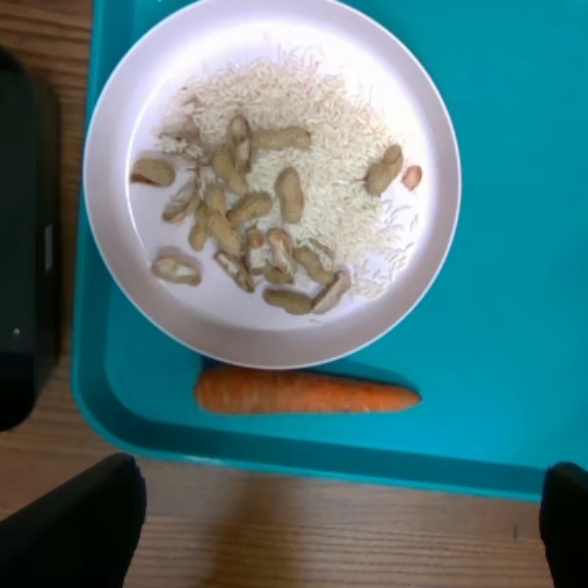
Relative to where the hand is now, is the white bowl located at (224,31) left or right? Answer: left
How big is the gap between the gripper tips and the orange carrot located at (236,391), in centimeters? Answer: 20.0 centimeters
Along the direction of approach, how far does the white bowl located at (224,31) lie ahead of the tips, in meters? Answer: 0.211 meters
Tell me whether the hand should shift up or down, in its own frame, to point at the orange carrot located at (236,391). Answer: down
